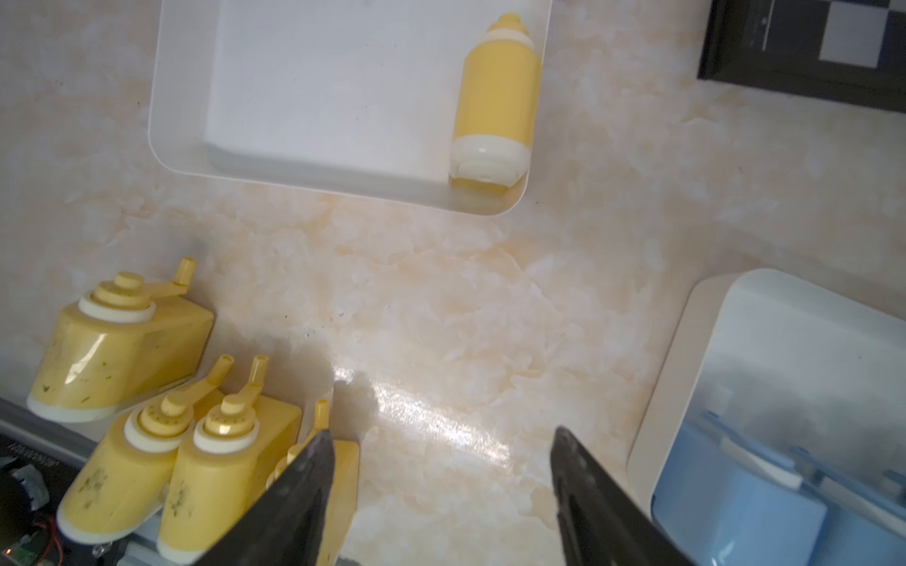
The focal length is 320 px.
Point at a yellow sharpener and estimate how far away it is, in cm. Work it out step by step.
Location: (118, 490)
Endpoints: (113, 423), (175, 464)
Span in the image = √((175 - 113)² + (464 - 423)²) = 74 px
True span ≈ 4.3 cm
Depth = focal length · true span / span in the image = 320 · 4.3 / 74 = 18.6 cm
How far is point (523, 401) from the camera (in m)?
0.26
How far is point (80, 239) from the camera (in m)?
0.27
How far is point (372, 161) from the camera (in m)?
0.26
